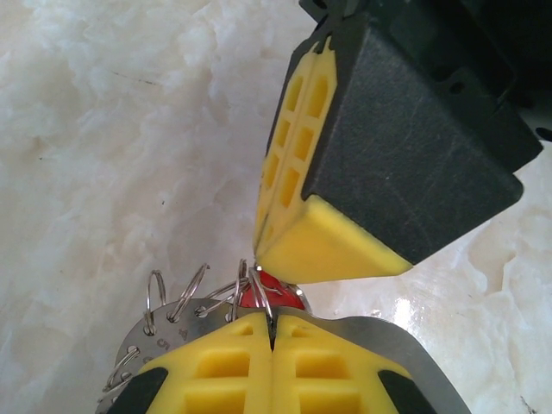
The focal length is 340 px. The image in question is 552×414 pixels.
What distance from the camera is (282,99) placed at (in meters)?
0.110

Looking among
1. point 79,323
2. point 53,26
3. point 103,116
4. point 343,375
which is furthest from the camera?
point 53,26

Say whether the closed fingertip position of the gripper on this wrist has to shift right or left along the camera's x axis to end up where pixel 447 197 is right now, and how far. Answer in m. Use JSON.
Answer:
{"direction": "right", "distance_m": 0.039}

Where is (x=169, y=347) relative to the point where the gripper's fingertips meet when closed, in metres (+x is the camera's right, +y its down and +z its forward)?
(-0.031, 0.007, 0.007)

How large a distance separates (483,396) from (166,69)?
27.7cm

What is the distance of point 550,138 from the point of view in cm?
8.7

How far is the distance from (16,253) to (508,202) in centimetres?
21.7

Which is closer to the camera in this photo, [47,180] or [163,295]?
[163,295]

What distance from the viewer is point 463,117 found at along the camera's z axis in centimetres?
7.2

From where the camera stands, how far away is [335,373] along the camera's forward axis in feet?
0.235

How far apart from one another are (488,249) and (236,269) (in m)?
0.155

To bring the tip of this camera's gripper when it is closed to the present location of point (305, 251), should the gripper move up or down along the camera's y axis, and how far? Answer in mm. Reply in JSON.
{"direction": "up", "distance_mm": 24}

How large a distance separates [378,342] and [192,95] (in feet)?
0.653

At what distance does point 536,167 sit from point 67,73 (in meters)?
0.335

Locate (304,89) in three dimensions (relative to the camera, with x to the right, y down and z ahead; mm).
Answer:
(9, -32, 89)

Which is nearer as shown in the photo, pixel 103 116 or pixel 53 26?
pixel 103 116

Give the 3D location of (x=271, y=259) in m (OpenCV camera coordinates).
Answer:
(0.000, 0.014, 0.097)

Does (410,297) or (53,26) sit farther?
(53,26)

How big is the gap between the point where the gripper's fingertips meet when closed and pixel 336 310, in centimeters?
9.9

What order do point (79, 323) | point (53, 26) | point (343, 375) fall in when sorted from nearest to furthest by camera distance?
point (343, 375)
point (79, 323)
point (53, 26)

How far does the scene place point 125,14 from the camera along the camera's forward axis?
260 millimetres

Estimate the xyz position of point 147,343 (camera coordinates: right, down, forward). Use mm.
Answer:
(-37, 41, 102)

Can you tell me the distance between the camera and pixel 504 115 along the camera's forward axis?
7.8 cm

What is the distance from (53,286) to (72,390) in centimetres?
5.2

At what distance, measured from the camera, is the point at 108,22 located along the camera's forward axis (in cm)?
25.5

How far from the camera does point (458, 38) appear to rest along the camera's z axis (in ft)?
0.243

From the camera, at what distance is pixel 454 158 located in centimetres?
7.3
